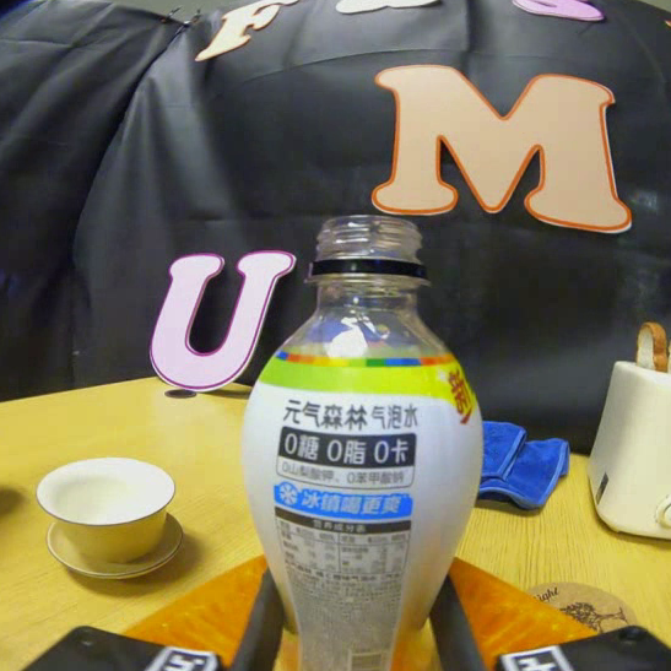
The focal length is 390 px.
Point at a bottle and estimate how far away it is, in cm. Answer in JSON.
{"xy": [364, 415], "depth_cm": 7.8}
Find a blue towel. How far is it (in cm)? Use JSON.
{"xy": [501, 433], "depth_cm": 42.4}
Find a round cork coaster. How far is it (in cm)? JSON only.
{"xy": [588, 605], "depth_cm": 19.8}
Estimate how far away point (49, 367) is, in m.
0.74
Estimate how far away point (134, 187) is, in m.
0.68
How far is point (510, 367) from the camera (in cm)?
53.7
